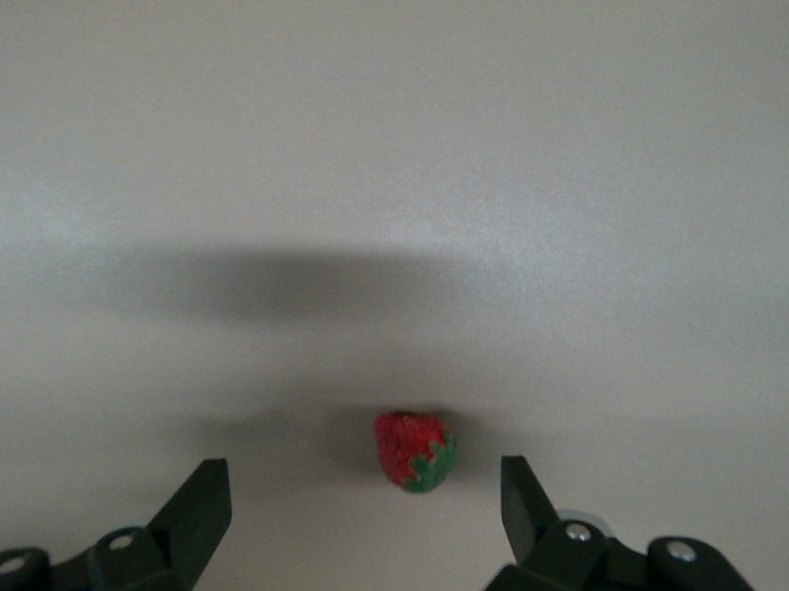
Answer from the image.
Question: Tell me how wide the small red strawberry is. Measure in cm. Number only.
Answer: 3.1

